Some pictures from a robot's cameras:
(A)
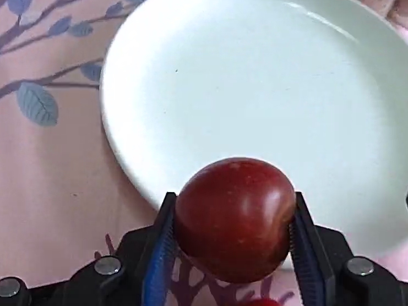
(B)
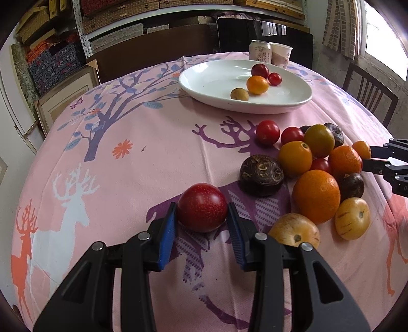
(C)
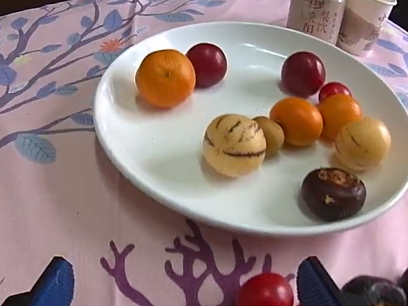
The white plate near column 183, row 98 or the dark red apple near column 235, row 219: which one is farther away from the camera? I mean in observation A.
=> white plate
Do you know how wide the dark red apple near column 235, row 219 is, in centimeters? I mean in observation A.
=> 3.5
